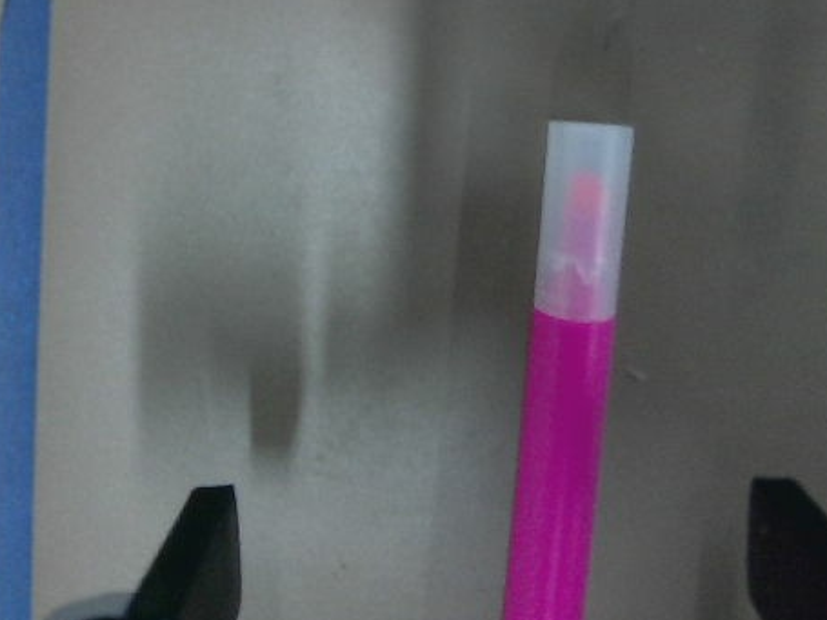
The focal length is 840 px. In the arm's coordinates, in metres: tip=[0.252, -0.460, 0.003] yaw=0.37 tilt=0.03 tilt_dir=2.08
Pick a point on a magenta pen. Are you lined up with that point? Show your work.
Magenta pen: at (564, 451)
Where the gripper would land: (485, 479)
Offset right in the image ≈ 0.014 m
Offset up in the image ≈ 0.009 m
Image right, in the arm's axes = (cos(yaw), sin(yaw)) = (cos(0.37), sin(0.37)) = (0.932, 0.362)
Image up, in the arm's axes = (-sin(yaw), cos(yaw)) = (-0.362, 0.932)
Move = offset right · image right + offset up · image up = 0.014 · (0.932, 0.362) + 0.009 · (-0.362, 0.932) = (0.010, 0.013) m
Target = tip + move = (0.252, -0.460) + (0.010, 0.013) = (0.262, -0.447) m
Distance to move = √(0.010² + 0.013²) = 0.016 m
Lined up (within 0.02 m)? 0.016 < 0.02, so yes
